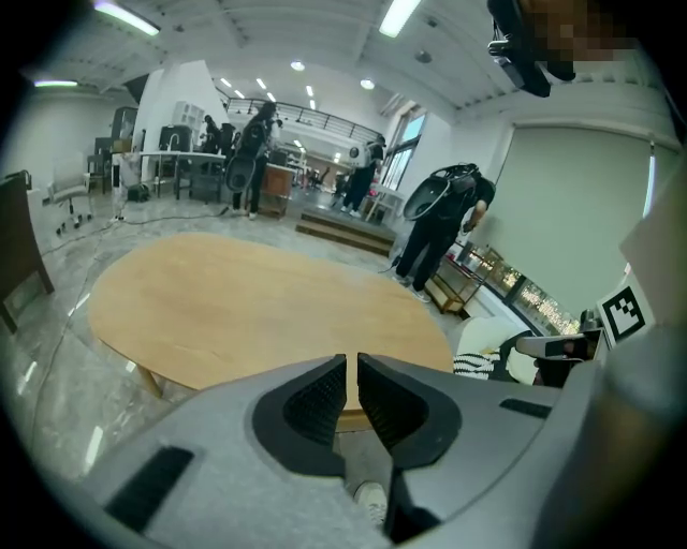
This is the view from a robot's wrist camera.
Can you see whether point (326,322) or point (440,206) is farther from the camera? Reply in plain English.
Point (440,206) sits farther back.
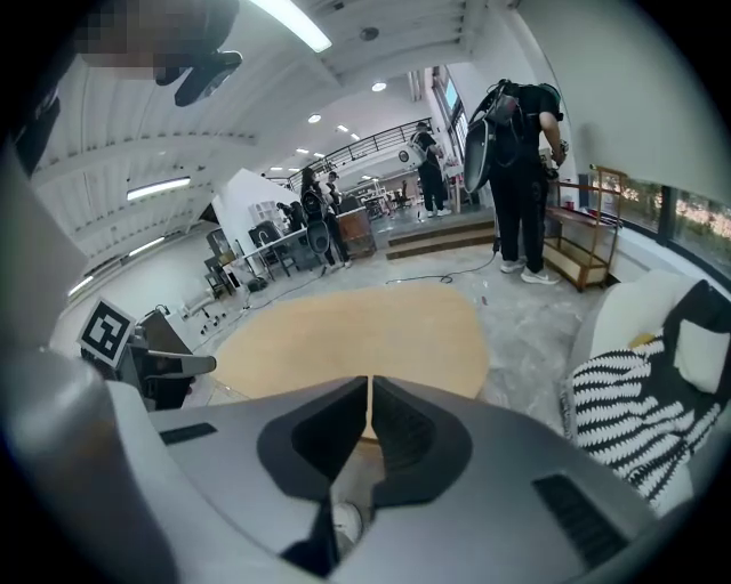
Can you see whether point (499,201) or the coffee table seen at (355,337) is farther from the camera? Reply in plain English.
Point (499,201) sits farther back.
